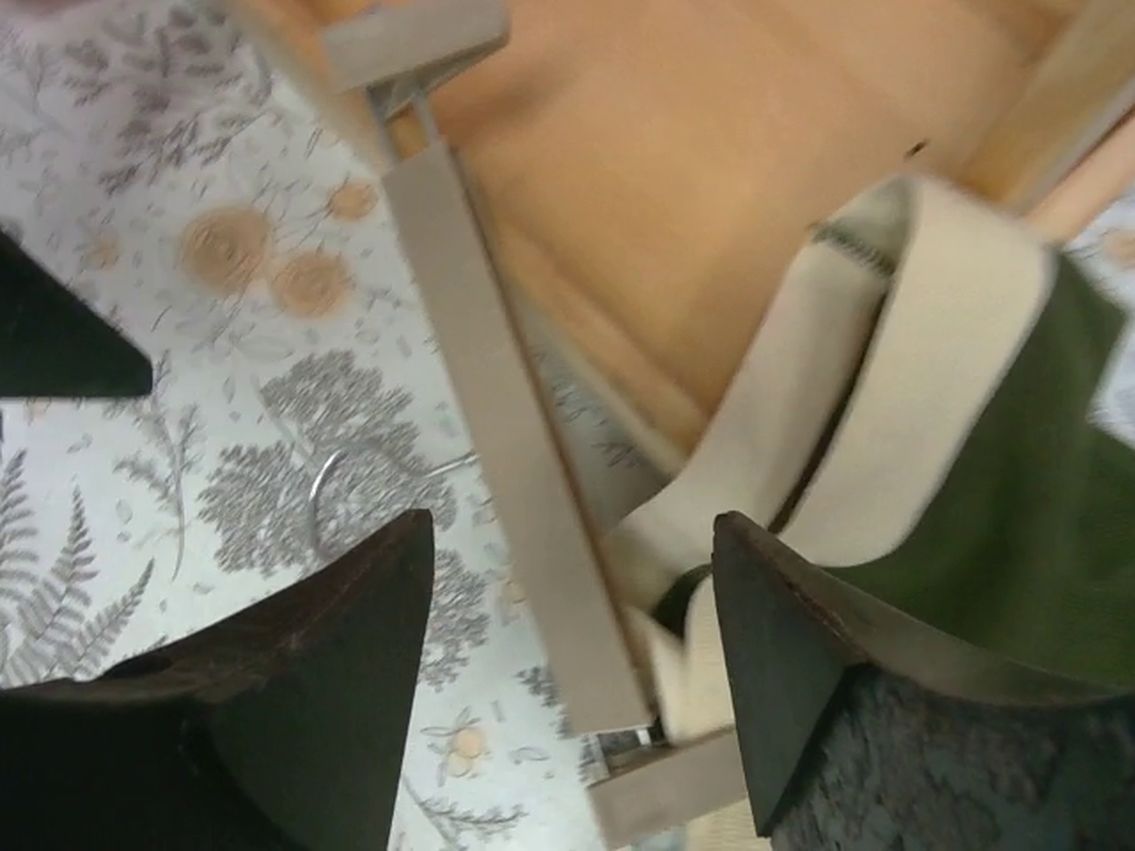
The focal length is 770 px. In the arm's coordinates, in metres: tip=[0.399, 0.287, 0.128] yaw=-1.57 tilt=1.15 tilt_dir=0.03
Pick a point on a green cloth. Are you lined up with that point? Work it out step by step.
Green cloth: pixel (1073, 559)
Where the gripper would land if lowered vertically: (593, 566)
Gap right in the image ≈ 0.154 m
Gap up in the image ≈ 0.005 m
Image right, in the arm's axes = (cos(yaw), sin(yaw)) = (cos(-1.57), sin(-1.57)) = (0.001, -1.000)
Image up, in the arm's axes = (-sin(yaw), cos(yaw)) = (1.000, 0.001)
Move = gap right * image right + gap up * image up = 0.154 * (0.001, -1.000) + 0.005 * (1.000, 0.001) = (0.005, -0.154) m
Target = tip + move = (0.399, 0.287) + (0.005, -0.154) = (0.404, 0.133) m
Length of the move = sqrt(0.005^2 + (-0.154)^2) = 0.154 m
Lined up (within 0.02 m)? 0.154 >= 0.02, so no
